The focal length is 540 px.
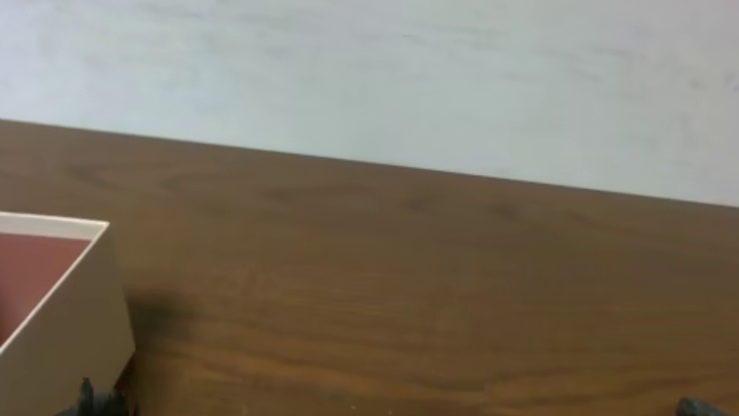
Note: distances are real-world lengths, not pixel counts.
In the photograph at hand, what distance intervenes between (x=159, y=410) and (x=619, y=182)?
519 mm

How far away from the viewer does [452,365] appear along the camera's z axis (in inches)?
13.58

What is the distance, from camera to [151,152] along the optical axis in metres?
0.603

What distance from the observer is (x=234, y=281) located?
1.340ft

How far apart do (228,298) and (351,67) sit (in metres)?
0.296

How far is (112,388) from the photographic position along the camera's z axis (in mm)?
311

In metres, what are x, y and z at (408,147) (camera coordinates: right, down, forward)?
(0.045, -0.067, 0.613)

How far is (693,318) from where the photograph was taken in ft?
1.336

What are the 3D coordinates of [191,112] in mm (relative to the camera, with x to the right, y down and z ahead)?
(-199, -106, 627)

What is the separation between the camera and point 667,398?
1.082ft

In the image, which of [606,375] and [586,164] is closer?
[606,375]

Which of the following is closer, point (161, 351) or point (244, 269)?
point (161, 351)

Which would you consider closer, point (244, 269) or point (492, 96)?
point (244, 269)

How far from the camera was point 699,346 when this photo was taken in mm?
377

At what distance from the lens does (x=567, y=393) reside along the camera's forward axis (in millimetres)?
329

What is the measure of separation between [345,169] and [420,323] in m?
0.261

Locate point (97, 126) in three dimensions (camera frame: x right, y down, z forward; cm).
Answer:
(-31.3, -9.4, 64.8)

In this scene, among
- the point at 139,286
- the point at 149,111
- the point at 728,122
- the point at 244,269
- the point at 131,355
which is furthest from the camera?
the point at 149,111

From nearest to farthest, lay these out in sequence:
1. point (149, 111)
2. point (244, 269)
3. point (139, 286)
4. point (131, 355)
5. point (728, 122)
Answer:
point (131, 355)
point (139, 286)
point (244, 269)
point (728, 122)
point (149, 111)

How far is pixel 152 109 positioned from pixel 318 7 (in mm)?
225

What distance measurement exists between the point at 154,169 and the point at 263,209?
140 mm

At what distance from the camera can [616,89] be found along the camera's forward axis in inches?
21.86

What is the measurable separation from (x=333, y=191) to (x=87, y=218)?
0.221 m
